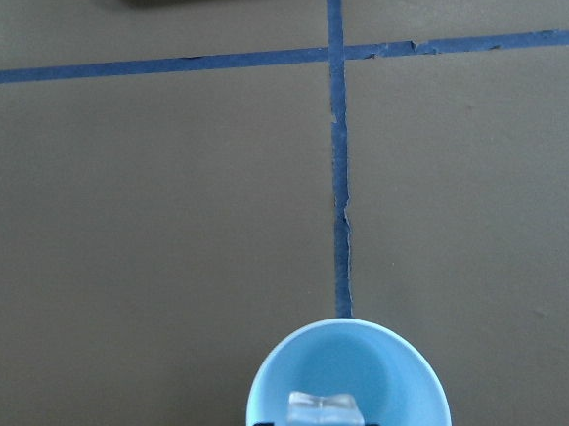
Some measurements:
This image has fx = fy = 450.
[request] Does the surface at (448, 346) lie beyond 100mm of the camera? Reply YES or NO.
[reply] YES
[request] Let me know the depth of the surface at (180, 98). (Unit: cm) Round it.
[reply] 30cm
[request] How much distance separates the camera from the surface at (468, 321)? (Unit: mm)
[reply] 254mm
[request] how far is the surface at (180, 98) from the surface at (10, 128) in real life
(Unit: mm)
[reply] 121mm
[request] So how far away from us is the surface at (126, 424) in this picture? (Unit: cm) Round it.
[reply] 26cm
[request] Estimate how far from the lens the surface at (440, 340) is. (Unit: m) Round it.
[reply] 0.25m
